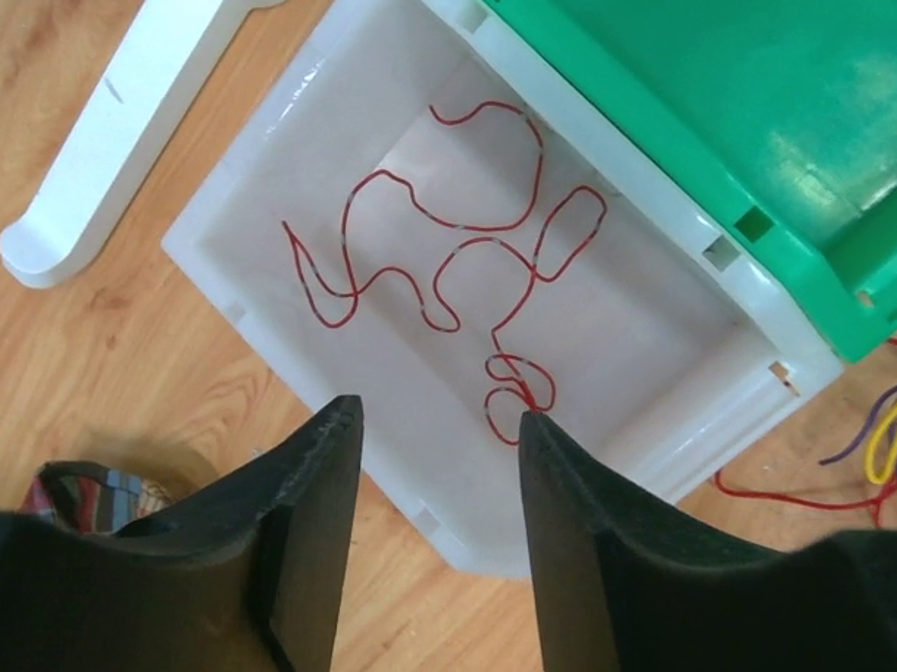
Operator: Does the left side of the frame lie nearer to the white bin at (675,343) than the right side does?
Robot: no
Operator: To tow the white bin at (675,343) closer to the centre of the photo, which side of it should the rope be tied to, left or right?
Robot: left
